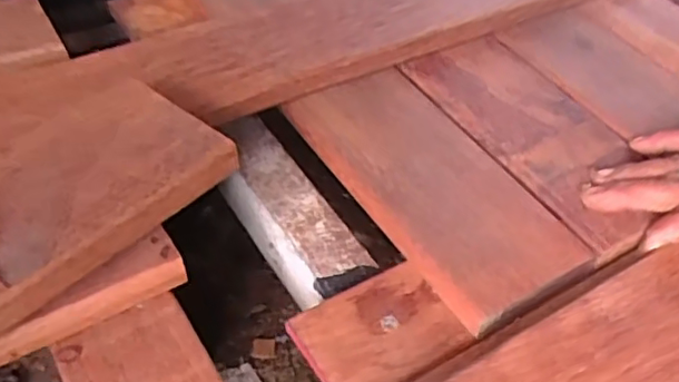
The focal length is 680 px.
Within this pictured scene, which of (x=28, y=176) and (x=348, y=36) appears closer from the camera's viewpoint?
(x=28, y=176)

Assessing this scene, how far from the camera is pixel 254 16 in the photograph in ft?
1.613

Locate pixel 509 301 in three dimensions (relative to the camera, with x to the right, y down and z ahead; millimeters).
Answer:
(92, 59, 354)

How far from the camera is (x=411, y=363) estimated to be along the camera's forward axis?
0.349m

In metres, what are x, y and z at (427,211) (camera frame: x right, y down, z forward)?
(0.053, 0.012, 0.396)

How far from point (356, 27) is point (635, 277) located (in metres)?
0.256

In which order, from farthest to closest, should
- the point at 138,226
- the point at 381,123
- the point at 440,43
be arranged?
the point at 440,43, the point at 381,123, the point at 138,226

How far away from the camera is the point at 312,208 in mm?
437

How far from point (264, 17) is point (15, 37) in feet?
0.551

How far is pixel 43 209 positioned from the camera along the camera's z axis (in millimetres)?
335

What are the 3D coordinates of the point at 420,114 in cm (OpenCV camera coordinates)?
(5.6, -5.2, 45.7)

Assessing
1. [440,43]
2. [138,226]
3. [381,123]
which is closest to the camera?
[138,226]

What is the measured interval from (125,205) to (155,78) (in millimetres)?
126

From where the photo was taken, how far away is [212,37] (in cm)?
47.4

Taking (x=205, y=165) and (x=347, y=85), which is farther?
(x=347, y=85)

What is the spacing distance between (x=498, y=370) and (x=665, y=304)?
0.355 ft

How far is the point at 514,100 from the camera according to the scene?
47.1 centimetres

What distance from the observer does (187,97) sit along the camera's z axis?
429 millimetres

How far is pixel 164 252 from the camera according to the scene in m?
0.372

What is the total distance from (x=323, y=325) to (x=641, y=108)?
27.9 cm

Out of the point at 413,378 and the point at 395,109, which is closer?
the point at 413,378

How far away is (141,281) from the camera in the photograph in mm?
363

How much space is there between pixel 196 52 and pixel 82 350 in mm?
204
